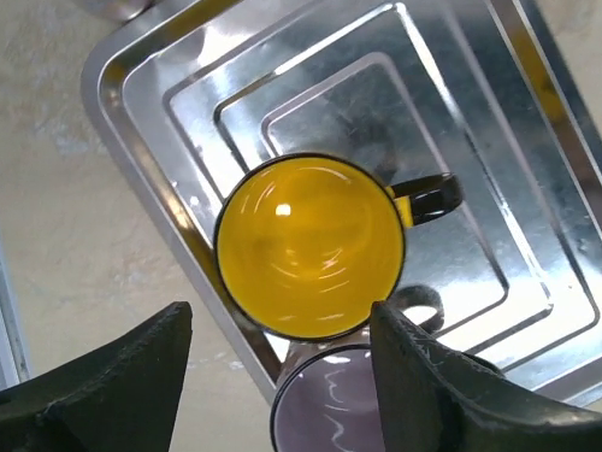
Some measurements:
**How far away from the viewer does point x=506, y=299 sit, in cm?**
30.1cm

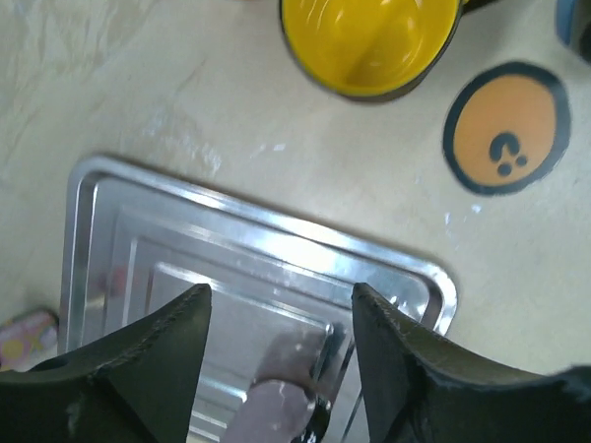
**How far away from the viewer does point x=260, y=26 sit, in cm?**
28.5cm

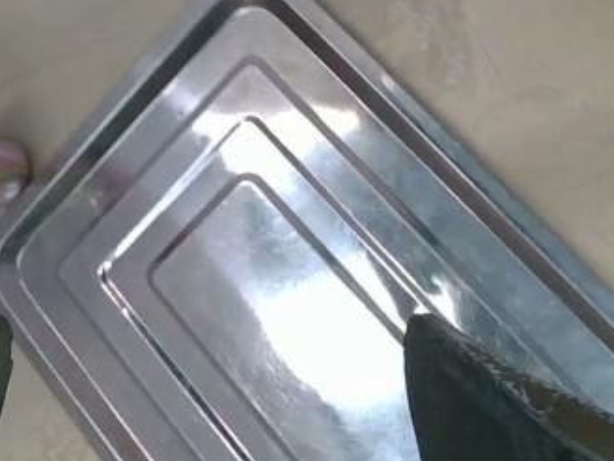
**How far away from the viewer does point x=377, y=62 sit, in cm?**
37.1cm

